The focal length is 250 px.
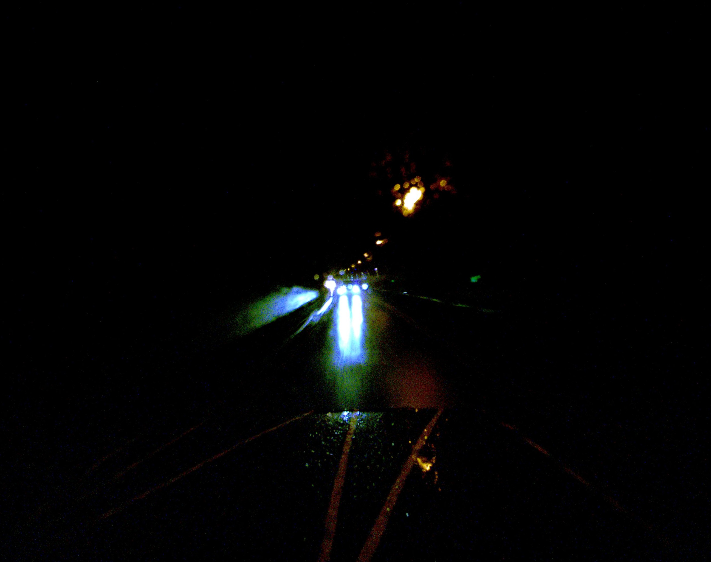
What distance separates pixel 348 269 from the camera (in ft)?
230

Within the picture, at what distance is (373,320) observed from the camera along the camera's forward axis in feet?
33.8

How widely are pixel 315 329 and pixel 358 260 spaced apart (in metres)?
34.1

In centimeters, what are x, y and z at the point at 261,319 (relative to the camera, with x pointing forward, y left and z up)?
(809, 309, -116)

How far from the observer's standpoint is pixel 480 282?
47.3 feet

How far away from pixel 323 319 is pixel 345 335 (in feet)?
12.3

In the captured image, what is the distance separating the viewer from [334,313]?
1313cm

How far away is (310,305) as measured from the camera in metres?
16.5

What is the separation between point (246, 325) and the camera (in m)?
7.01

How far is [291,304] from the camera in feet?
40.3

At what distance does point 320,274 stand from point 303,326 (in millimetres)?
18755

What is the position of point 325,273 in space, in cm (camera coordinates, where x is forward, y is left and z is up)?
(3605, 448, 154)

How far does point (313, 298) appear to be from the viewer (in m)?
19.3

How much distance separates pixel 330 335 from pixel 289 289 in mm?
5344

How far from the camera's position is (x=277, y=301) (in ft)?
33.2

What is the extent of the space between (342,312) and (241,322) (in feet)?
23.3

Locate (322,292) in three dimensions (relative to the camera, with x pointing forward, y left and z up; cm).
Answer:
(2808, 382, -97)
